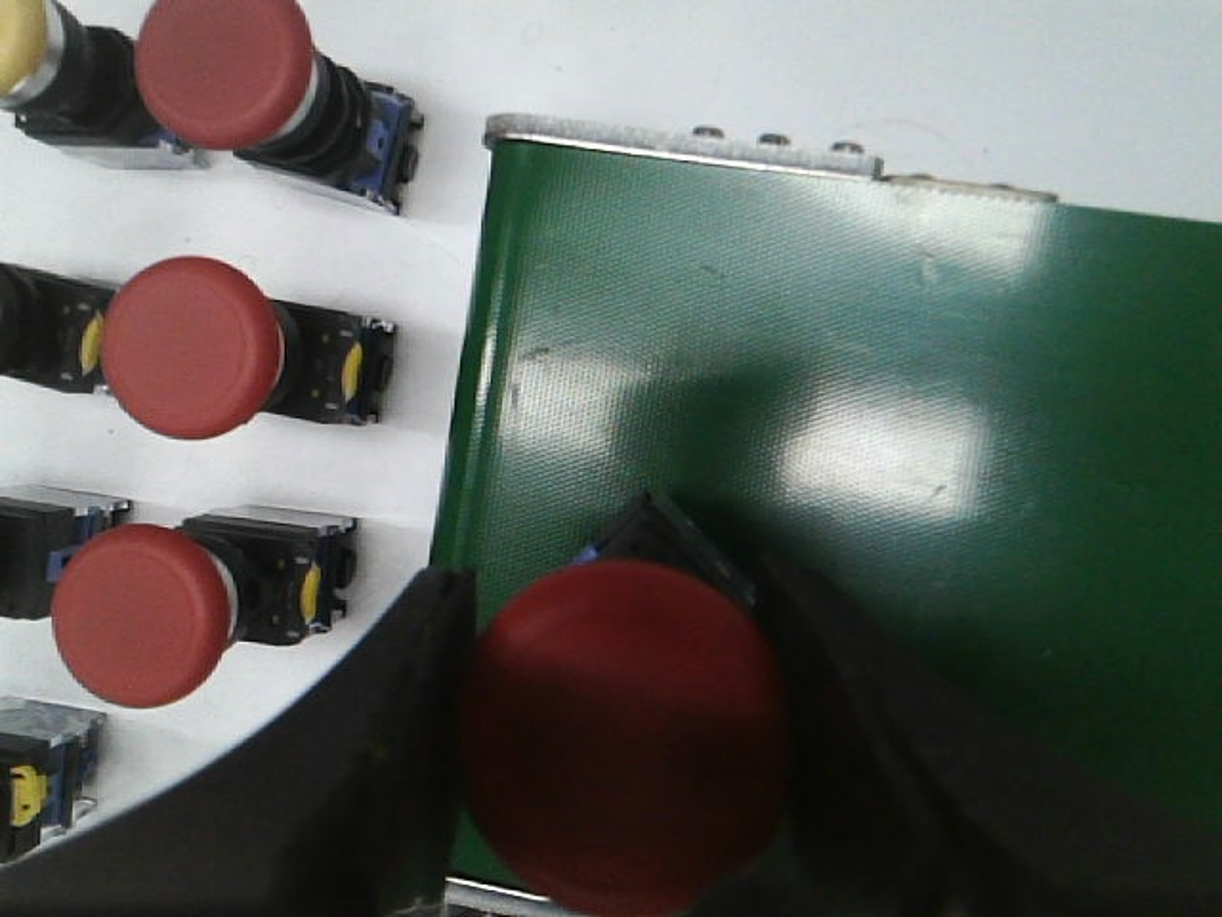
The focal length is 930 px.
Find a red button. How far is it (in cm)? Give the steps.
Pixel: (142, 621)
Opposite edges: (141, 526), (141, 705)
Size in pixels = 705 - 526 = 179 px
Physical size ≈ 3.7 cm
Distance from the camera = focal length × physical size / size in pixels = 930 × 3.7 / 179 = 19.2 cm
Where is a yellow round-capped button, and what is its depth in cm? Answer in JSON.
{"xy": [20, 65], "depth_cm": 20.2}
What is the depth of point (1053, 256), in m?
0.176
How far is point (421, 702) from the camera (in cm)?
9.2
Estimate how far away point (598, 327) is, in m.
0.187
